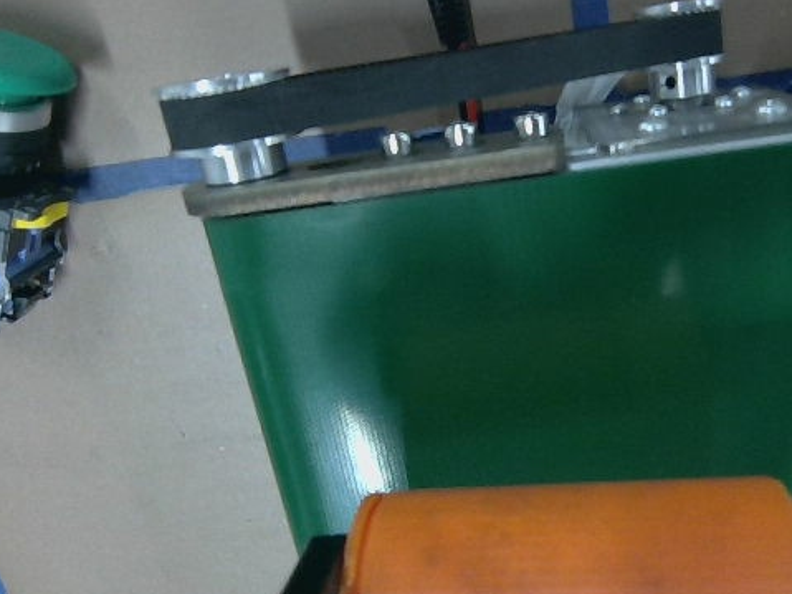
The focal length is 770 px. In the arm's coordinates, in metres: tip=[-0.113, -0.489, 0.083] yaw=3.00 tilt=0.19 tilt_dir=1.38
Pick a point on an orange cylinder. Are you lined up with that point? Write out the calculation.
Orange cylinder: pixel (640, 576)
Spot straight below the gripper: (561, 493)
Error right in the picture ≈ 0.011 m
Error up in the picture ≈ 0.018 m (as if seen from straight overhead; perspective puts the point's pixel below the landing spot)
Picture right, in the arm's axes = (cos(yaw), sin(yaw)) = (cos(3.00), sin(3.00)) = (-0.990, 0.141)
Picture up, in the arm's axes = (-sin(yaw), cos(yaw)) = (-0.141, -0.990)
Move = error right × picture right + error up × picture up = 0.011 × (-0.990, 0.141) + 0.018 × (-0.141, -0.990) = (-0.013, -0.016) m
Target = tip + move = (-0.113, -0.489) + (-0.013, -0.016) = (-0.126, -0.505) m
Distance to move = √((-0.013)² + (-0.016)²) = 0.021 m
Lined up (within 0.02 m)? 0.021 ≥ 0.02, so no
